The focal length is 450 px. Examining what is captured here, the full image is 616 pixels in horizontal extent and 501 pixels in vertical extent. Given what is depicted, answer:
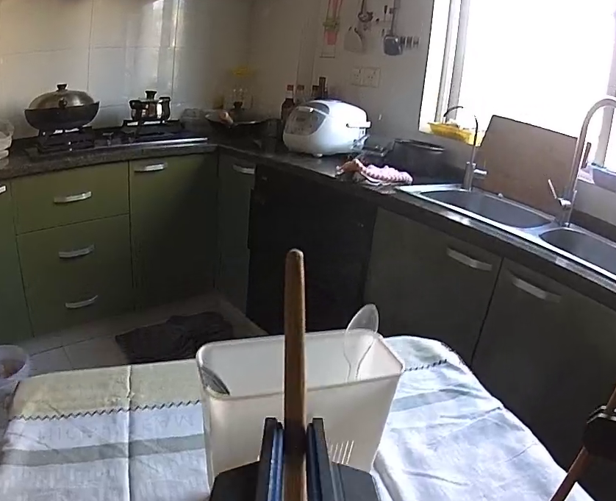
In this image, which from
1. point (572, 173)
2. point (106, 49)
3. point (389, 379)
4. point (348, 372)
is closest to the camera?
point (389, 379)

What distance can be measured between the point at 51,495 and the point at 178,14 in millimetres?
2297

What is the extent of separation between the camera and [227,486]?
0.087 m

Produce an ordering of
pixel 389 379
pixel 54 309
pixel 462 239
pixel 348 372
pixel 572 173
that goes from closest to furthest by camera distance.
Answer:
pixel 389 379 < pixel 348 372 < pixel 462 239 < pixel 572 173 < pixel 54 309

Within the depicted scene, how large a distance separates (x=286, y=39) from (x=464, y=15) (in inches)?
36.33

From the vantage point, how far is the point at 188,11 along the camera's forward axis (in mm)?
2078

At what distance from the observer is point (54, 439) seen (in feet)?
1.276

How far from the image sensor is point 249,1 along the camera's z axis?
227.1cm

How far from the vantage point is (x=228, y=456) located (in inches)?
11.40

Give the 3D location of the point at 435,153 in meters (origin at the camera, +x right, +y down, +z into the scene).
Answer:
(0.465, -0.365, 1.598)

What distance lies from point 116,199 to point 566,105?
1.712 m

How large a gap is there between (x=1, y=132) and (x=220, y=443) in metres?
1.918

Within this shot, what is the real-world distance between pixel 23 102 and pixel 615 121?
7.758 feet

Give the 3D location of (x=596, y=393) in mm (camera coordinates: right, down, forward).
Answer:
(638, 285, 809)

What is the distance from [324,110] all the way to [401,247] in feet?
2.304

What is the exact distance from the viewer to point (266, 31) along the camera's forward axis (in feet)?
7.396

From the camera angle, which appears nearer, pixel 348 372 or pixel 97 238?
pixel 348 372

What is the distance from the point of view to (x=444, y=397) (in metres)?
0.537

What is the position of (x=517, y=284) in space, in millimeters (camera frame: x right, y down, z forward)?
(473, 63, 948)

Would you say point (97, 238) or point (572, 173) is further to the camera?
point (97, 238)

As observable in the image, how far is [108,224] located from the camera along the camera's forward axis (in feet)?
5.445

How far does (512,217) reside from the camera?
1.286 m
